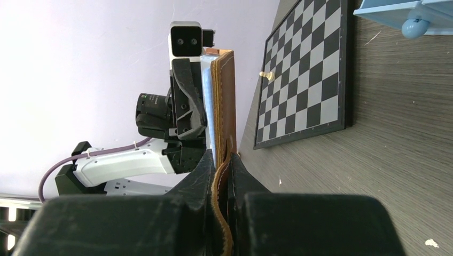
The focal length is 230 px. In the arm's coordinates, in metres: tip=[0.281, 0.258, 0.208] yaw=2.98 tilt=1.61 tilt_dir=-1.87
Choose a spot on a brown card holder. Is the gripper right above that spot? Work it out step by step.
Brown card holder: pixel (224, 153)
Where the gripper would land: (444, 203)
Error right in the picture ~ 0.030 m, after correcting for the viewing angle (in raw pixels, the point is left of the landing spot)
Error up in the picture ~ -0.026 m, after correcting for the viewing angle (in raw pixels, the point is above the landing spot)
Picture right, in the arm's axes = (cos(yaw), sin(yaw)) = (cos(2.98), sin(2.98)) = (-0.987, 0.161)
Picture up, in the arm's axes = (-sin(yaw), cos(yaw)) = (-0.161, -0.987)
Move = error right * picture right + error up * picture up = 0.030 * (-0.987, 0.161) + (-0.026) * (-0.161, -0.987) = (-0.025, 0.030) m
New position = tip + move = (0.281, 0.258) + (-0.025, 0.030) = (0.256, 0.288) m
Length of the move = sqrt((-0.025)**2 + 0.030**2) = 0.039 m
Lined up (within 0.02 m)? 0.039 >= 0.02, so no
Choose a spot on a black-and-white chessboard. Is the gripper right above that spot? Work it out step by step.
Black-and-white chessboard: pixel (302, 111)
Where the gripper would land: (444, 203)
Error right in the picture ~ -0.082 m
Error up in the picture ~ 0.212 m
Picture right, in the arm's axes = (cos(yaw), sin(yaw)) = (cos(2.98), sin(2.98)) = (-0.987, 0.161)
Picture up, in the arm's axes = (-sin(yaw), cos(yaw)) = (-0.161, -0.987)
Move = error right * picture right + error up * picture up = -0.082 * (-0.987, 0.161) + 0.212 * (-0.161, -0.987) = (0.047, -0.222) m
New position = tip + move = (0.281, 0.258) + (0.047, -0.222) = (0.328, 0.036) m
Length of the move = sqrt(0.047**2 + (-0.222)**2) = 0.227 m
Lined up (within 0.02 m)? 0.227 >= 0.02, so no
